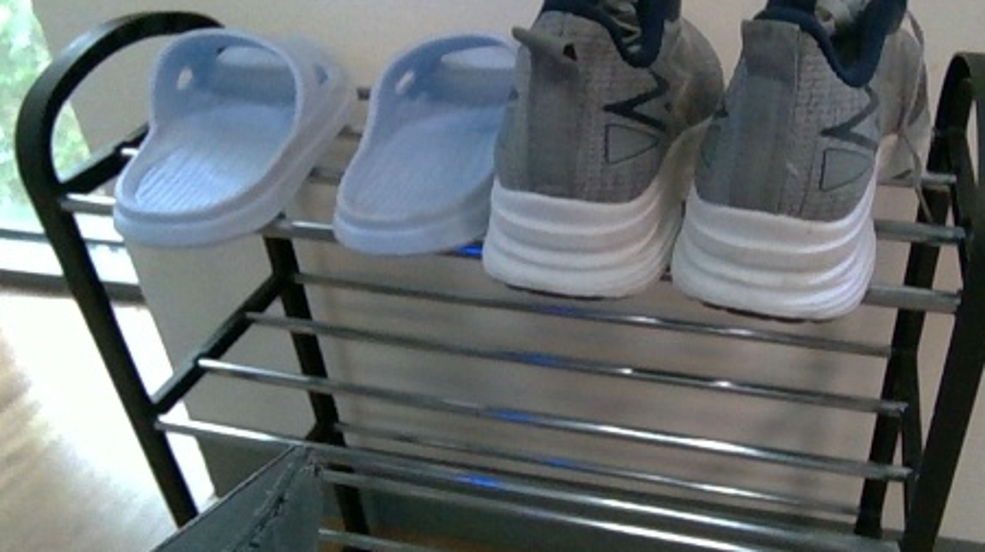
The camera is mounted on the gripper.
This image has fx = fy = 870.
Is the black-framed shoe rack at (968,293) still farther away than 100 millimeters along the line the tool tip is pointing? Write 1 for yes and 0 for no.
1
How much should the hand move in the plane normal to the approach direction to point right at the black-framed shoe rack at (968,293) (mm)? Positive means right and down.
132, 105
